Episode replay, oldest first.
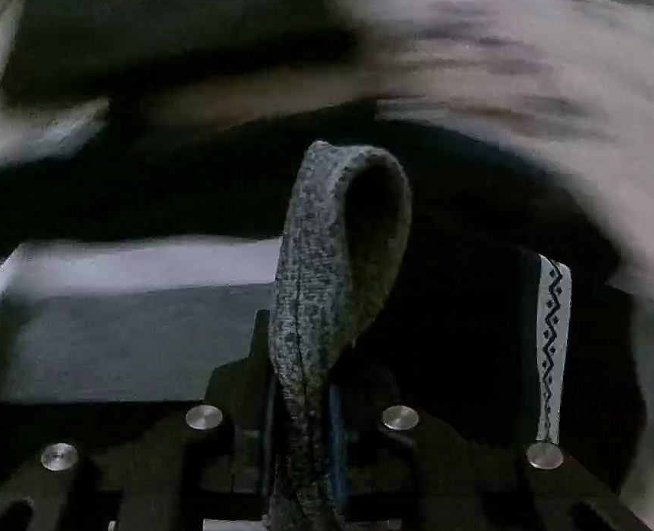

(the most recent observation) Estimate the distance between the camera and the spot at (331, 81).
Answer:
Roughly 25.8cm from the viewpoint.
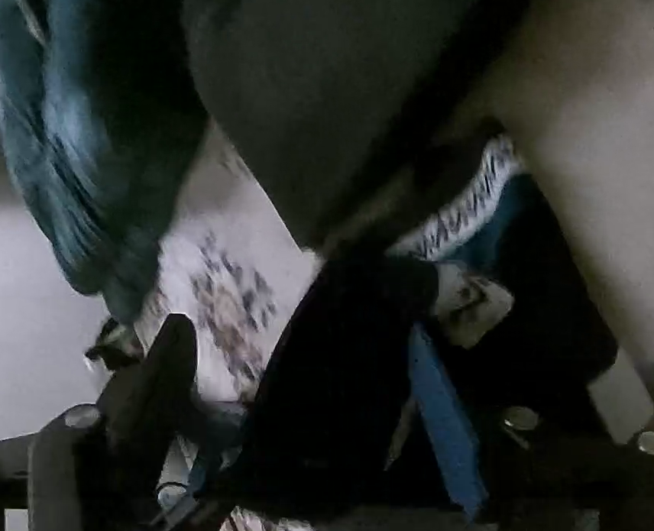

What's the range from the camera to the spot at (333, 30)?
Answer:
Approximately 22.6cm.
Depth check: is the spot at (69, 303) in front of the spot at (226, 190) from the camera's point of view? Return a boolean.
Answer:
false
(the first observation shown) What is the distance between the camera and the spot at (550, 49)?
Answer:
Around 27.5cm.
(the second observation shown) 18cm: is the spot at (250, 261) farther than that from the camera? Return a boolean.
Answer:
true
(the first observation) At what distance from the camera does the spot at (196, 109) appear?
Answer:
I'd say 24.9cm.
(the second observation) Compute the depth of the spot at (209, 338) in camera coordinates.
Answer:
I'd say 56.5cm.
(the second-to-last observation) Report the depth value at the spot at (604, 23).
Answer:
Roughly 28.4cm.
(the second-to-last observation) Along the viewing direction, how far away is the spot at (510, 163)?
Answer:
Estimated at 25.1cm.
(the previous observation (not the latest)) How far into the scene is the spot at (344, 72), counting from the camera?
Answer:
About 25.9cm from the camera.
